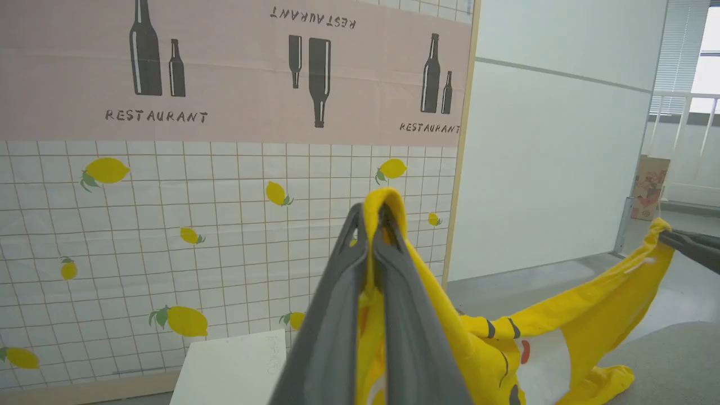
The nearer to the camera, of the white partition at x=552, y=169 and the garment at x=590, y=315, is the garment.
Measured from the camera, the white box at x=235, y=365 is 23 inches away.
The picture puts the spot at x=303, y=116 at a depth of 23 inches.
